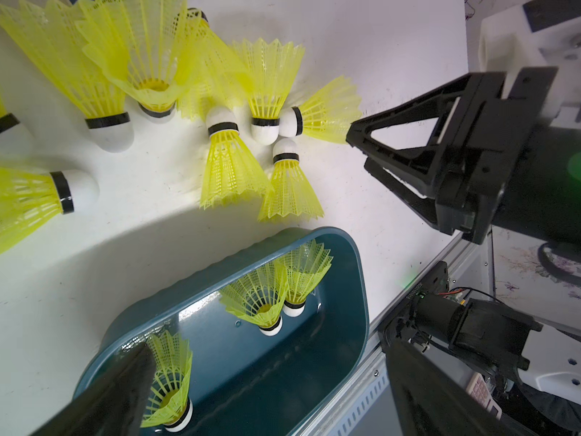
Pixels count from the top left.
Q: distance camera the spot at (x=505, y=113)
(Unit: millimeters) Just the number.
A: 139
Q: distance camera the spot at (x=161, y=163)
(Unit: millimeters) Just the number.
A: 193
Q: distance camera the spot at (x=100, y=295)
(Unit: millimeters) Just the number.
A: 180
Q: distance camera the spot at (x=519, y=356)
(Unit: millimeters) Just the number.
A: 329
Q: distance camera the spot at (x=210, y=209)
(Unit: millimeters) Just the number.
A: 221
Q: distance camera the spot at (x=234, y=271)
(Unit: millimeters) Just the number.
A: 179
